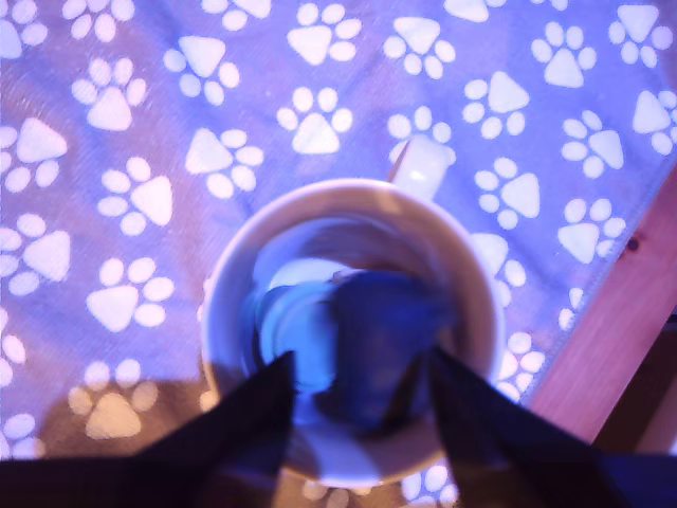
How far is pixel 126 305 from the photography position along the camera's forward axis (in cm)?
19.7

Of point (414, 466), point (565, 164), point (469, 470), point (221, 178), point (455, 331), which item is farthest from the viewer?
point (565, 164)

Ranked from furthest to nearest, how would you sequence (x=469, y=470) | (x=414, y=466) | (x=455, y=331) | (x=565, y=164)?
(x=565, y=164) → (x=455, y=331) → (x=414, y=466) → (x=469, y=470)

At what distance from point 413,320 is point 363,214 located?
3.6 cm

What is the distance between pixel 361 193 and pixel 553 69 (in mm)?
151

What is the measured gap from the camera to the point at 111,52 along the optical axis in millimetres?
206

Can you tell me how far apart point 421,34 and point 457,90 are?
0.102 feet

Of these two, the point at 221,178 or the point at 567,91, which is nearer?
the point at 221,178

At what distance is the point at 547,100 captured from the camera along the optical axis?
0.227 metres

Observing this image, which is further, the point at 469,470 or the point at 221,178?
the point at 221,178

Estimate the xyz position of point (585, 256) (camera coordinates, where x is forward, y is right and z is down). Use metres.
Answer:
(0.219, 0.111, -0.001)

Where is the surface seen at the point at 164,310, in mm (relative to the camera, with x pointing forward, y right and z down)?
(198, -73, 22)

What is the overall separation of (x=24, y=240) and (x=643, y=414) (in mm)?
277

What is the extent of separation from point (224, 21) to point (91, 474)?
208 millimetres

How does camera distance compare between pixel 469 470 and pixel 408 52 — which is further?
pixel 408 52

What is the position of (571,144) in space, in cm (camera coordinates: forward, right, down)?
(22.5, 10.8, -5.3)

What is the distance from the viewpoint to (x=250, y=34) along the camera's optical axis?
8.50 inches

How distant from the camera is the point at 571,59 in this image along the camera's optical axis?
0.757 feet

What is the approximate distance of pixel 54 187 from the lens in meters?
0.199

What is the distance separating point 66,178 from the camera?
20.0 centimetres

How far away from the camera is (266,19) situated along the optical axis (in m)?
0.217

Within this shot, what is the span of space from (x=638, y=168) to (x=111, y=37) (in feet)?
0.806

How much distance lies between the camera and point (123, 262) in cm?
19.9
